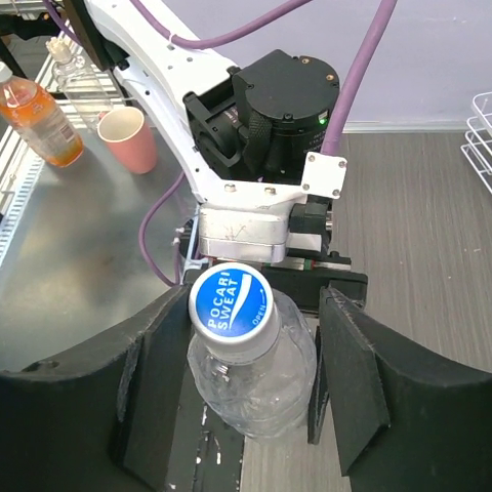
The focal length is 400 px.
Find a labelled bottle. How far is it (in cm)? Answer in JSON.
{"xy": [27, 107], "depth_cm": 67.5}
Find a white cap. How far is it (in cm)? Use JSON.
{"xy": [236, 320], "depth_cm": 13.2}
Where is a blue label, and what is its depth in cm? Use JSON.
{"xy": [232, 297], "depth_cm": 13.5}
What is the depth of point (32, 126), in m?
0.698
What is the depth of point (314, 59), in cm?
24.7
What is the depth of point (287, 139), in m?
0.242
